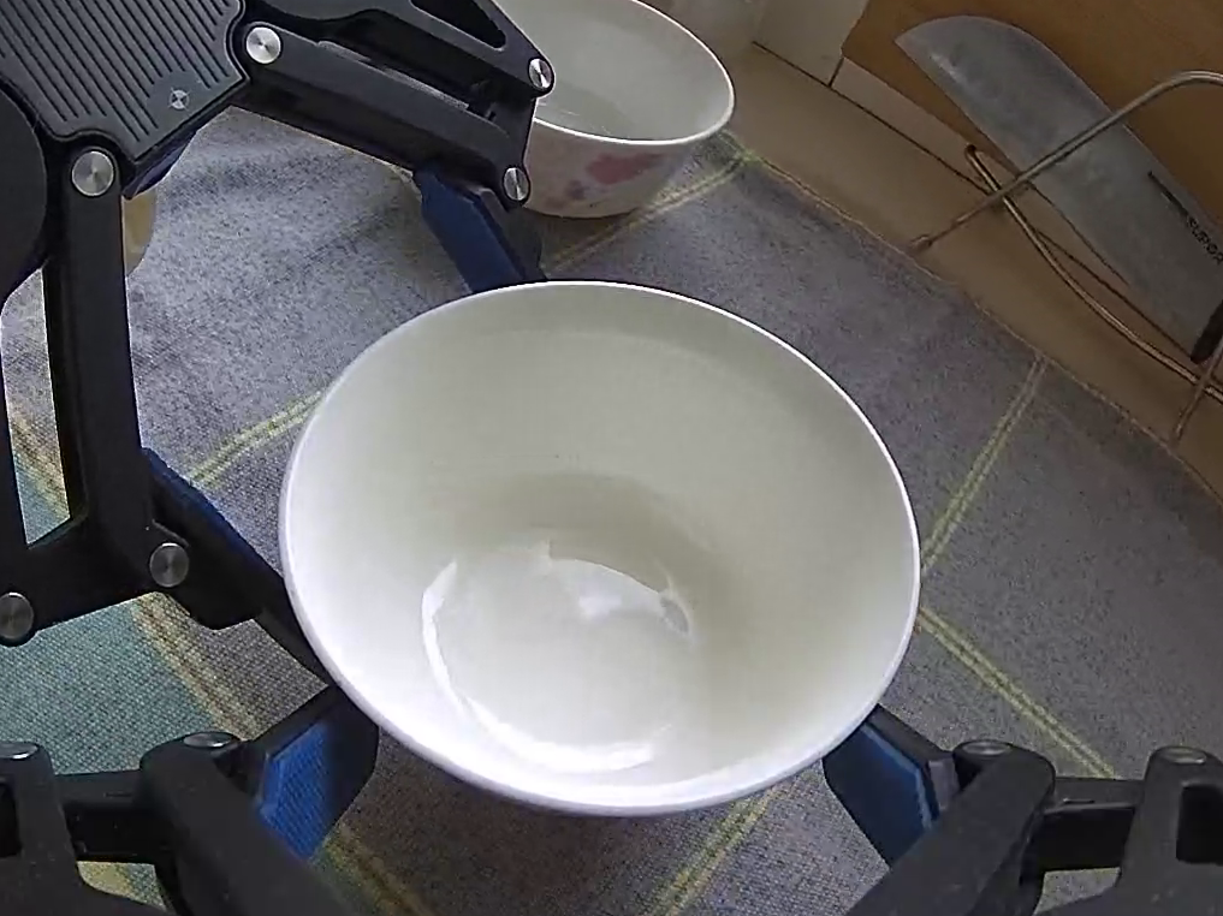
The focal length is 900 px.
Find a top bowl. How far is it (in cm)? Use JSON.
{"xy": [595, 540], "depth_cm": 17.3}
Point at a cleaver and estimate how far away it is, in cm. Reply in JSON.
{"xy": [1016, 90], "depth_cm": 31.8}
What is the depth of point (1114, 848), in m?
0.08
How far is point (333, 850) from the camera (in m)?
0.17
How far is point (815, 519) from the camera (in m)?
0.16
